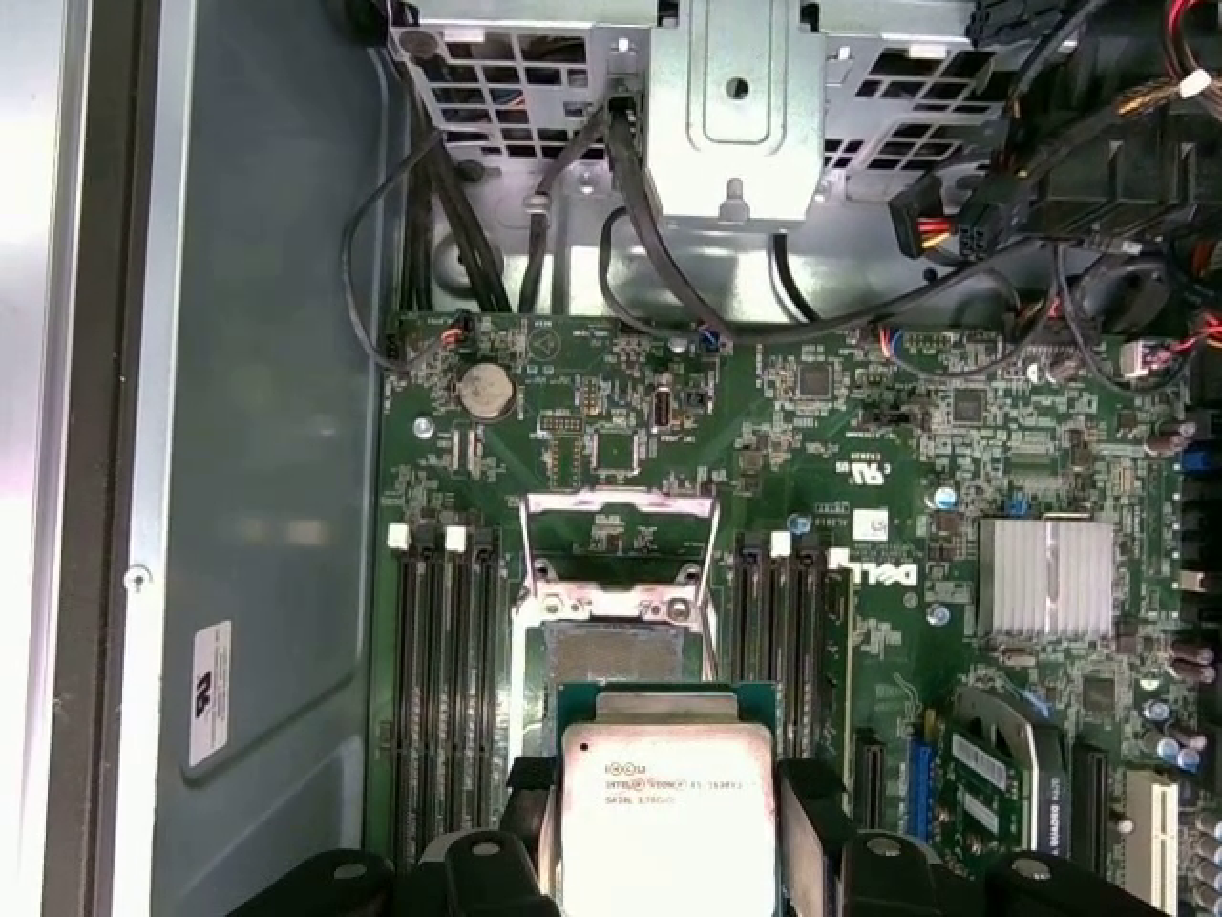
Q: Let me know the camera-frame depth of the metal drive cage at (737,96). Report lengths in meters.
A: 0.206 m
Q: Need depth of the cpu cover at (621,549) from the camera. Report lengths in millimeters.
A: 283 mm
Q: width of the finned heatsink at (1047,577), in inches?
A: 1.9 in
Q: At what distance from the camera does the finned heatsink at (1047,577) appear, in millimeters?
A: 269 mm
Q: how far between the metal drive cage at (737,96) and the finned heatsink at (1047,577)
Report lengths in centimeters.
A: 19.7 cm
